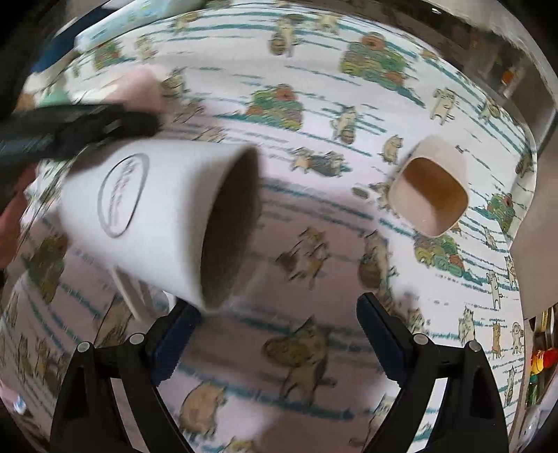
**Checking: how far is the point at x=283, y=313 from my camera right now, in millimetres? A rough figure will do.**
123 millimetres

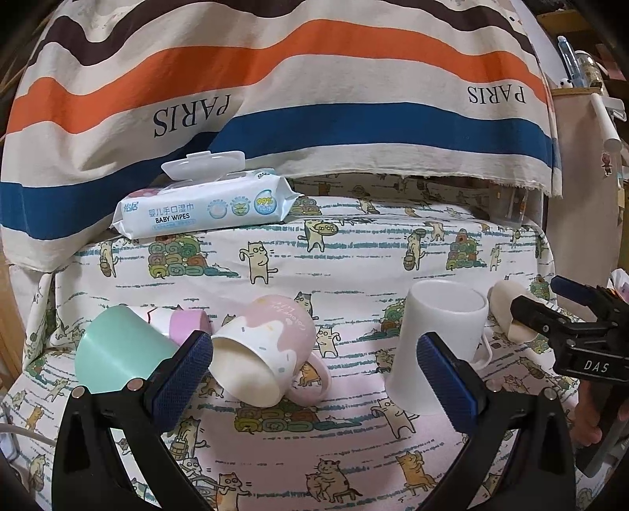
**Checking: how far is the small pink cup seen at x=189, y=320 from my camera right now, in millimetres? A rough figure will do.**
229 millimetres

